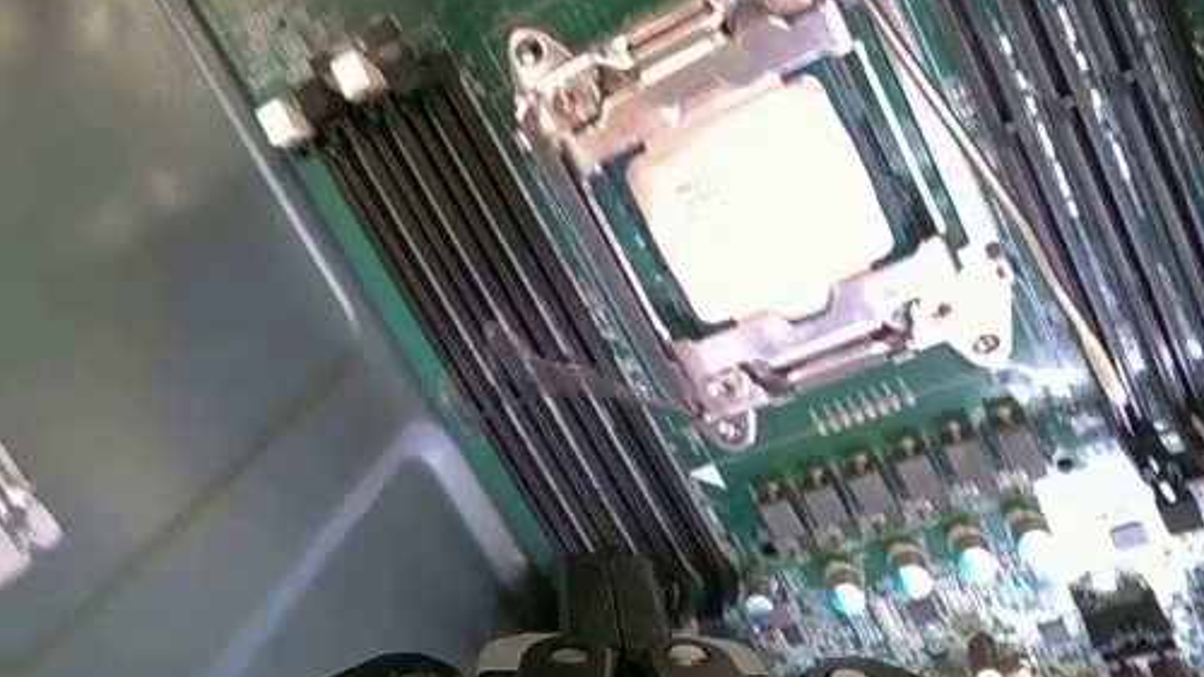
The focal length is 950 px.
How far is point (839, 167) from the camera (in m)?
0.180
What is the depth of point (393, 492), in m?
0.213
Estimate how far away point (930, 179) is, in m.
0.180
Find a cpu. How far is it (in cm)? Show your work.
Location: (764, 201)
Endpoints: (714, 112), (813, 311)
Size in pixels = √((813 − 714)² + (311 − 112)²) = 222 px
Real size ≈ 4.5 cm
Depth = focal length × real size / size in pixels = 950 × 4.5 / 222 = 19.3 cm
